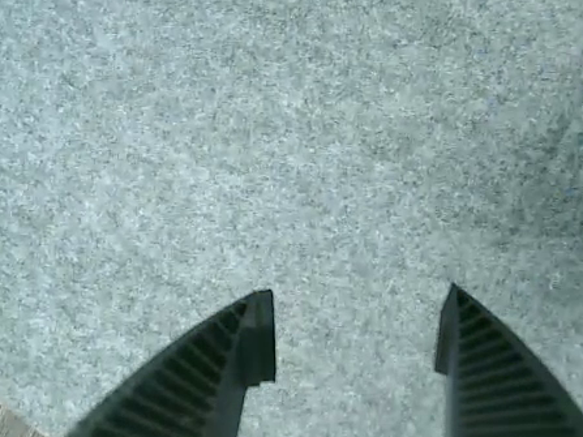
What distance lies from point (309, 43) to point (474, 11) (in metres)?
0.071

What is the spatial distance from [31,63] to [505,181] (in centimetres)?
23.0

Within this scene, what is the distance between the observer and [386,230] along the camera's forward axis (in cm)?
25.6

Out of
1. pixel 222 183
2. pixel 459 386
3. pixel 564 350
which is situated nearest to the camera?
pixel 459 386

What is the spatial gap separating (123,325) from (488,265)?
0.171 m

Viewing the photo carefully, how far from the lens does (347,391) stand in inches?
10.31

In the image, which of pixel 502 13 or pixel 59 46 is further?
pixel 59 46

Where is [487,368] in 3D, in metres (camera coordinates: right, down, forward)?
(0.034, 0.026, 0.103)

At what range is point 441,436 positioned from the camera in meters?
0.253

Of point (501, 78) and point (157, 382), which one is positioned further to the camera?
point (501, 78)

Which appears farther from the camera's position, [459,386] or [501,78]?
[501,78]

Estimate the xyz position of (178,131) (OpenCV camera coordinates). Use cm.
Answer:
(-5.3, -4.1, 27.7)

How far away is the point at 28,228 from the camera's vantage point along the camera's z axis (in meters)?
0.296

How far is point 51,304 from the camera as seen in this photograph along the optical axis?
0.294 m

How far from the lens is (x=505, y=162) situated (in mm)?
244

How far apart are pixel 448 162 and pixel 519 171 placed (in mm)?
29

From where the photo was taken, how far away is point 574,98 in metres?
0.237

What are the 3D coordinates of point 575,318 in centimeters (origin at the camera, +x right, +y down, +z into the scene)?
(11.6, 4.1, 23.8)

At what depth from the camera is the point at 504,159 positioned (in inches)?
9.61

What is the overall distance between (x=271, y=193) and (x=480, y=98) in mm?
99

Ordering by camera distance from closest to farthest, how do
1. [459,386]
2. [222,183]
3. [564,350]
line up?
[459,386]
[564,350]
[222,183]

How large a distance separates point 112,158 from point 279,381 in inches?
5.16

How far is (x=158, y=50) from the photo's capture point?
0.278 m
